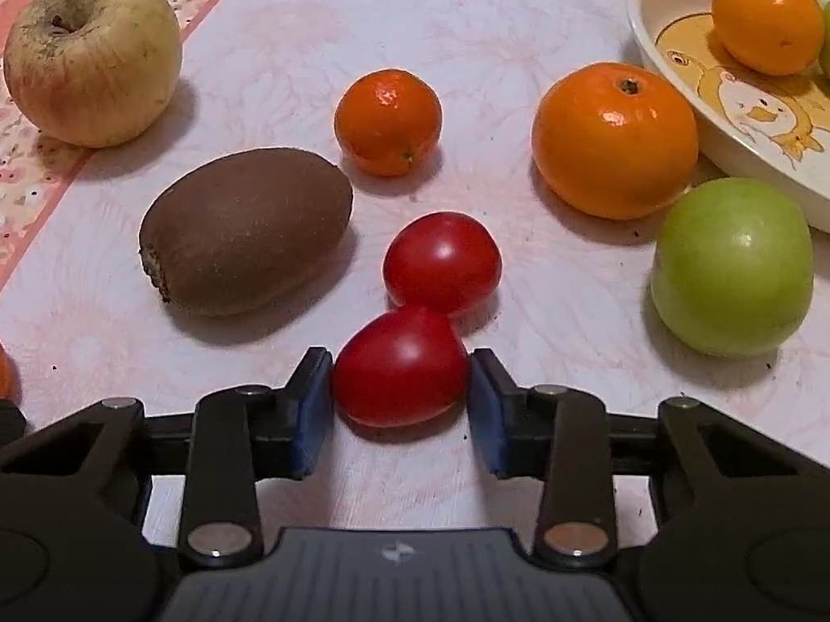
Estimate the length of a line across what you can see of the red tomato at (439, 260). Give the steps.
Physical span ≈ 3.3 cm
Endpoints: (388, 249), (501, 273)
Apparent span = √((501 - 388)² + (273 - 249)²) = 116 px
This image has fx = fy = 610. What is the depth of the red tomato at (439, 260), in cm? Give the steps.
Distance from the camera = focal length × physical span / apparent span = 610 × 3.3 / 116 = 17.4 cm
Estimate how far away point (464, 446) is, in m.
0.155
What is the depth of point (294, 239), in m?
0.167
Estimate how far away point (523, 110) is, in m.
0.244
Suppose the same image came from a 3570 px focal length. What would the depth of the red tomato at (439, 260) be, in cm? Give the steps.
Distance from the camera = focal length × physical span / apparent span = 3570 × 3.3 / 116 = 101.6 cm
